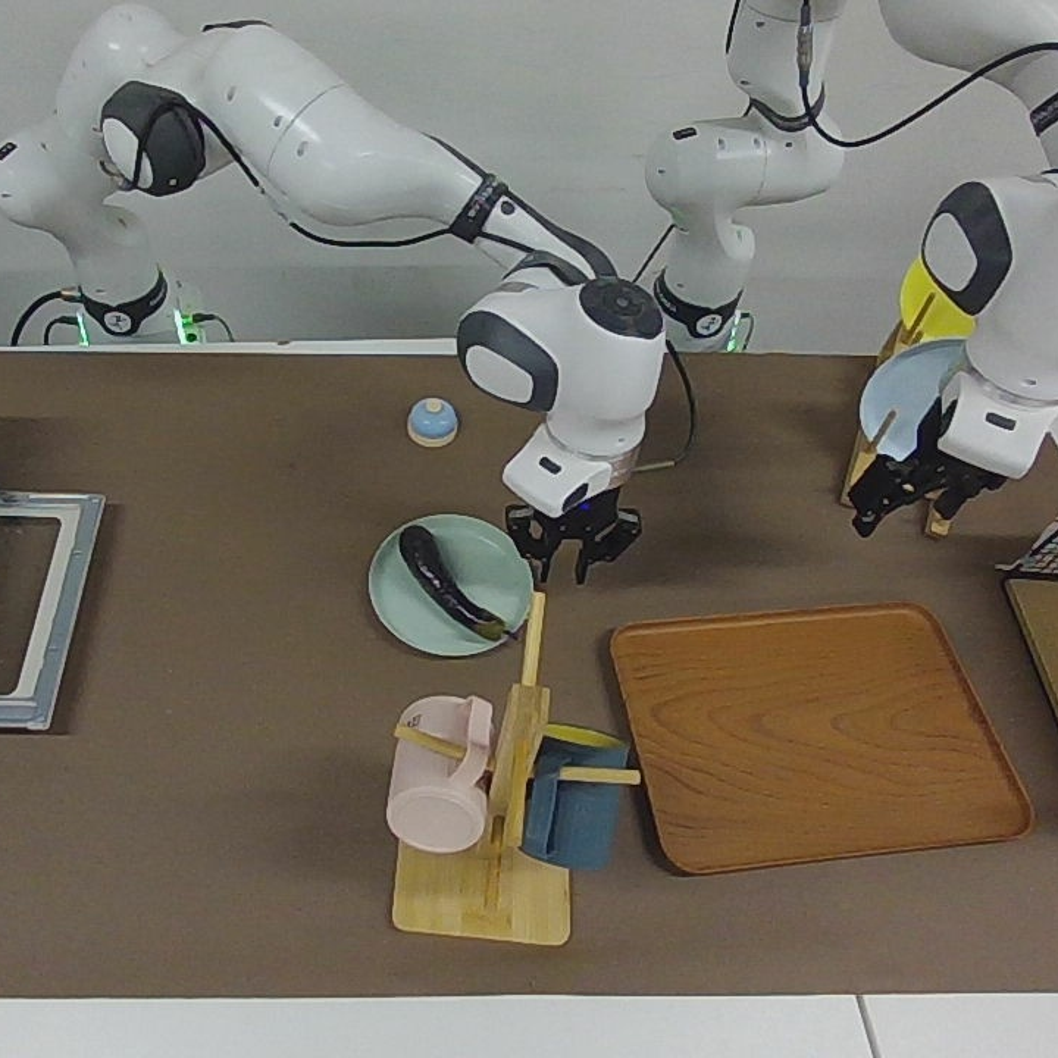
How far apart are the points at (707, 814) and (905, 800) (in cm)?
20.1
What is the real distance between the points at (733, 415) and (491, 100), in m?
0.790
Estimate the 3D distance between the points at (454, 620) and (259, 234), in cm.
112.3
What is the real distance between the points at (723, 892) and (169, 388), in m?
0.885
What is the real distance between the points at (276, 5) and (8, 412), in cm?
80.5
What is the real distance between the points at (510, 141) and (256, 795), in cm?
129.0
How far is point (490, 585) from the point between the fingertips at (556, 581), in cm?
8.3
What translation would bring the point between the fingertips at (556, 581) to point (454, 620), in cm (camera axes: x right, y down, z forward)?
-11.0, 4.4, 1.1
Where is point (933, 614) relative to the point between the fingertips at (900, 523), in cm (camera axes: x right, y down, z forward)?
10.7, 10.1, 12.7
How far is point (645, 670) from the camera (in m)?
0.963
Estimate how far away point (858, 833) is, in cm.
86.9
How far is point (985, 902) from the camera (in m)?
0.838
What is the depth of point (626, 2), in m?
1.473
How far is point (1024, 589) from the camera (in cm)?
102.4
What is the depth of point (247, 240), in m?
1.818
